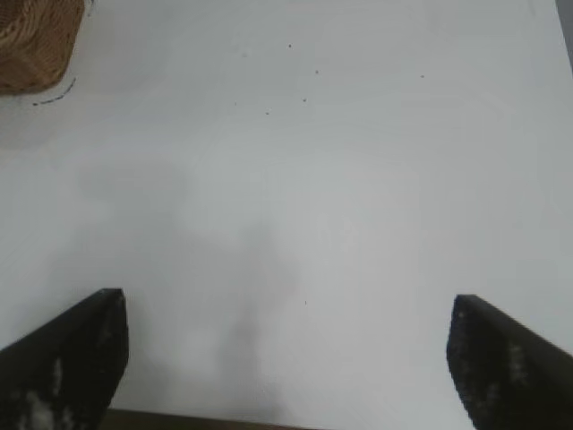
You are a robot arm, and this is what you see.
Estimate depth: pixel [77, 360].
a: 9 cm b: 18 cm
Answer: a
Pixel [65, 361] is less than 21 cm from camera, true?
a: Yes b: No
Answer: a
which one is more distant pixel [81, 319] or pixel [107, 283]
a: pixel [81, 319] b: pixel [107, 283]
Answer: b
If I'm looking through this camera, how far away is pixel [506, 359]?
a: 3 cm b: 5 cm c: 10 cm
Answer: c
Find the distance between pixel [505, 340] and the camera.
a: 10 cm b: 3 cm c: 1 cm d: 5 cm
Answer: a
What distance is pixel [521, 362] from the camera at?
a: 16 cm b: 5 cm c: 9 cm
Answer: c
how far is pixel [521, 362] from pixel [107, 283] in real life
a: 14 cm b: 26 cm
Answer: b
